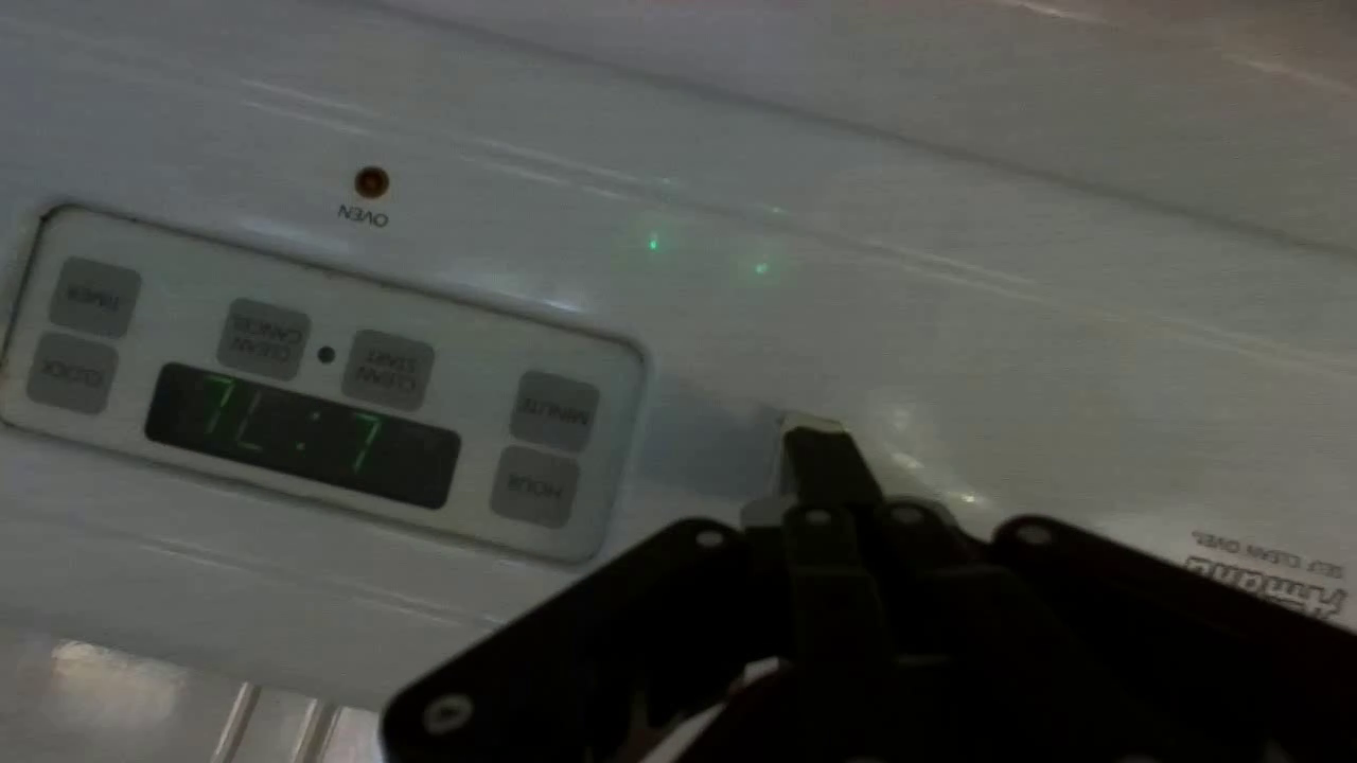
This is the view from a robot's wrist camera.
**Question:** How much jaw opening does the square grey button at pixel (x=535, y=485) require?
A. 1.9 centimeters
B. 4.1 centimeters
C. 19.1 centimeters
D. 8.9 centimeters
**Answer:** A

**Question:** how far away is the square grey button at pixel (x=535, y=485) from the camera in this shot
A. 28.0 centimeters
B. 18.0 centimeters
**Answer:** B

